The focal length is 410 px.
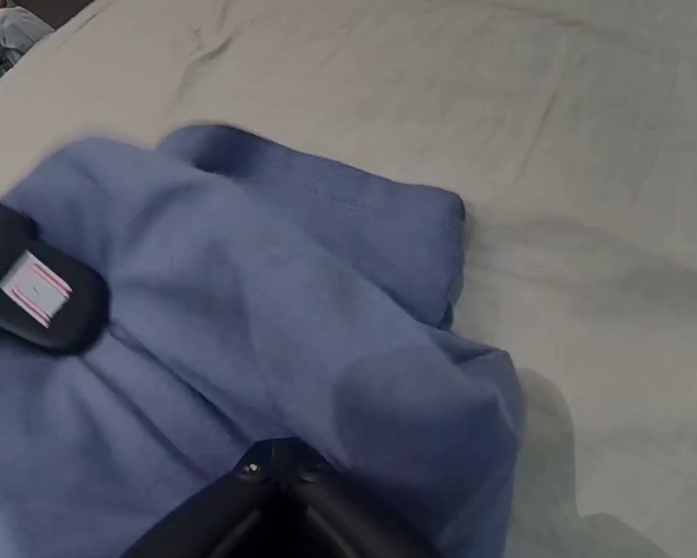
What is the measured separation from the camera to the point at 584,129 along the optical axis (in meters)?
0.156

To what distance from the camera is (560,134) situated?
158 millimetres

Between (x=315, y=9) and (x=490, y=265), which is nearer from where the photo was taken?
(x=490, y=265)

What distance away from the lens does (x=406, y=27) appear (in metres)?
0.227

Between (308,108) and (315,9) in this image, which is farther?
(315,9)

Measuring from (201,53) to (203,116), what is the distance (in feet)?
0.330

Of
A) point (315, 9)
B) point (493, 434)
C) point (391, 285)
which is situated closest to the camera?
point (493, 434)

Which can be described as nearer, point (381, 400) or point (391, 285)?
point (381, 400)

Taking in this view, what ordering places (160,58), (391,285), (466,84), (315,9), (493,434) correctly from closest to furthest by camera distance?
(493,434), (391,285), (466,84), (315,9), (160,58)

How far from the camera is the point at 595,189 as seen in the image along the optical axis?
14.1cm

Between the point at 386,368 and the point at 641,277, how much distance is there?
0.096 m

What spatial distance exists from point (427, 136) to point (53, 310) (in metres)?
0.170

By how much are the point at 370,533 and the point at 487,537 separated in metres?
0.044

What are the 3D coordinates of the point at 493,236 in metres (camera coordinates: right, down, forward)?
(0.052, -0.015, 0.141)

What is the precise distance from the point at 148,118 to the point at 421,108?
0.184m

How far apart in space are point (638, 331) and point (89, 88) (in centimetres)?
45.3

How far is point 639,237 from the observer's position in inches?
5.01

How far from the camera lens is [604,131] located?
153mm

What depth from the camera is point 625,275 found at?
0.122 m

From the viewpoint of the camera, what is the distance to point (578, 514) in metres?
0.091

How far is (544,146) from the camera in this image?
156mm

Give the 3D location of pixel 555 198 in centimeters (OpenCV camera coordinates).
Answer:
(7.9, -2.9, 14.3)

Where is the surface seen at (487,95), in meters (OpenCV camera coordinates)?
(0.069, -0.086, 0.179)
